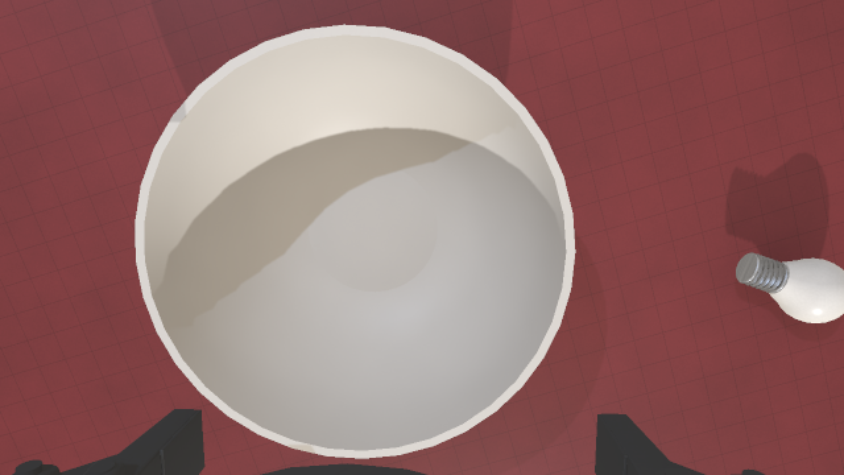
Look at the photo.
the bowl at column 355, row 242 alignment move from the tool axis: 26mm to the left and 38mm up
the bulb separation from fingertips: 181mm
fingertip-to-spot at column 365, row 114 lateral offset: 19mm to the left
fingertips → the spot at column 3, row 409: 226mm
Own-frame vertical gripper shift toward the spot at column 365, row 114: up
hand lateral shift for the spot at column 562, row 368: 69mm to the right
the bowl ahead of fingertips along the gripper's pointing direction: 101mm
